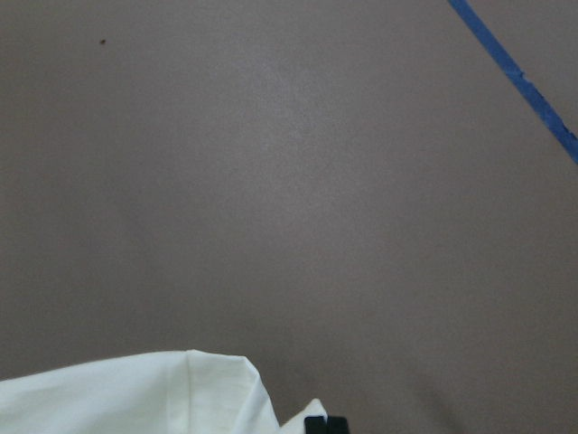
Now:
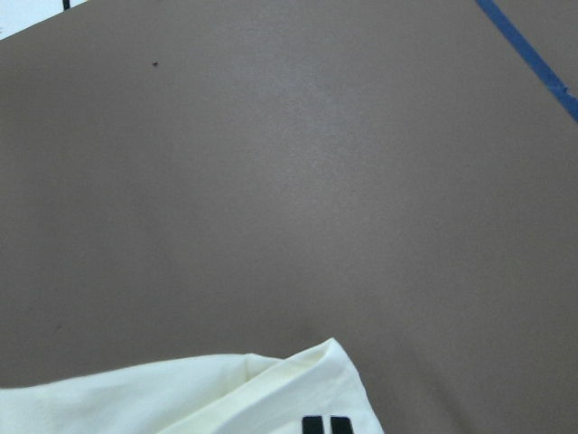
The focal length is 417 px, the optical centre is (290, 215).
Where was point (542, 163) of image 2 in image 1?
[497, 148]
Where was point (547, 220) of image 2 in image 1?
[501, 205]
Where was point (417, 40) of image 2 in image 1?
[376, 22]
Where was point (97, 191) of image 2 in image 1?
[36, 173]
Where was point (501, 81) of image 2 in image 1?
[459, 66]
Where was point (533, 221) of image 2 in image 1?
[487, 207]
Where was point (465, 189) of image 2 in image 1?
[420, 174]
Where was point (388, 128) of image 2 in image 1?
[344, 112]
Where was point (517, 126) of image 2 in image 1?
[474, 111]
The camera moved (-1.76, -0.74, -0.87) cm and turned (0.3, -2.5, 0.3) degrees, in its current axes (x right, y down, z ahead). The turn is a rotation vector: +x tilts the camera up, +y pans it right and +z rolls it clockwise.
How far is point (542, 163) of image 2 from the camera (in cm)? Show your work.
Same point in image 1: (497, 148)
Lens distortion: small
Without the rotation = (497, 148) rotated by (-0.3, 2.5, -0.3) degrees = (520, 148)
Parallax in x = 520 - 542 = -22 px
Pixels from centre = 520 - 290 = 230 px
Depth = (focal length * move right - pixels from centre * move ahead) / parallax = (417 * (-1.76) - 230 * (-0.87)) / (-22) = (-733.92 - (-200.1)) / (-22) = -533.82 / (-22) = 24.3 cm
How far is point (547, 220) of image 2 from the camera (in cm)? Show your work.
Same point in image 1: (501, 205)
Lens distortion: small
Without the rotation = (501, 205) rotated by (-0.3, 2.5, -0.3) degrees = (524, 206)
Parallax in x = 524 - 547 = -23 px
Pixels from centre = 524 - 290 = 234 px
Depth = (focal length * move right - pixels from centre * move ahead) / parallax = (417 * (-1.76) - 234 * (-0.87)) / (-23) = (-733.92 - (-203.58)) / (-23) = -530.34 / (-23) = 23.1 cm
